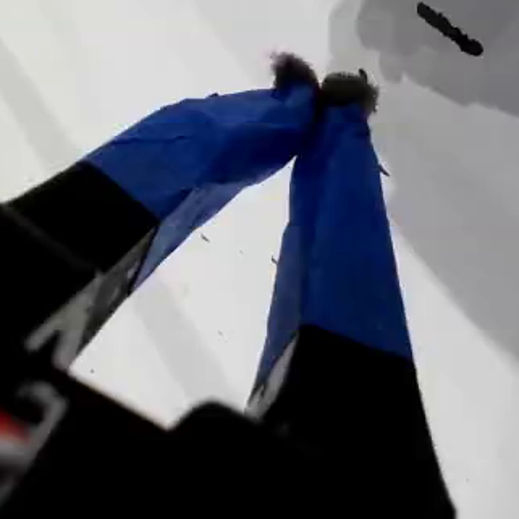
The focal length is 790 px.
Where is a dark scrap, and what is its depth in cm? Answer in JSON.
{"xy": [450, 29], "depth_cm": 16.9}
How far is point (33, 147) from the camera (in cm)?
36.5
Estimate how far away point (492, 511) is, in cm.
20.8
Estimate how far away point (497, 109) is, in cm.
16.7
